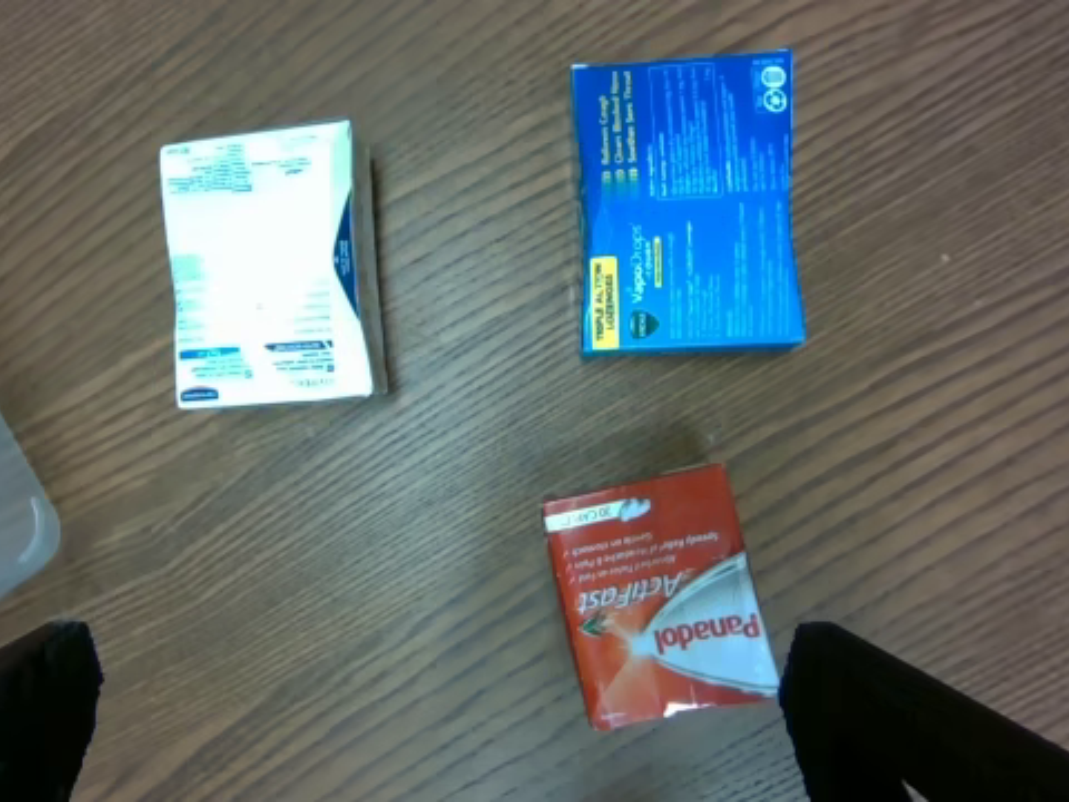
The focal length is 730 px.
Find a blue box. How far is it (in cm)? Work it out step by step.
Location: (682, 121)
Edges: (681, 61), (694, 348)
Apparent span = √((694 − 681)² + (348 − 61)²) = 287 px
Actual span ≈ 11.1 cm
Distance from the camera = focal length × actual span ÷ apparent span = 730 × 11.1 ÷ 287 = 28.2 cm
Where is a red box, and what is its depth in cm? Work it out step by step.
Location: (671, 649)
Edges: (633, 484), (685, 708)
Apparent span = √((685 − 633)² + (708 − 484)²) = 230 px
Actual span ≈ 8.4 cm
Distance from the camera = focal length × actual span ÷ apparent span = 730 × 8.4 ÷ 230 = 26.7 cm
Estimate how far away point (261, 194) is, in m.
0.288
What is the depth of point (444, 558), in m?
0.311
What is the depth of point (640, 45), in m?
0.307
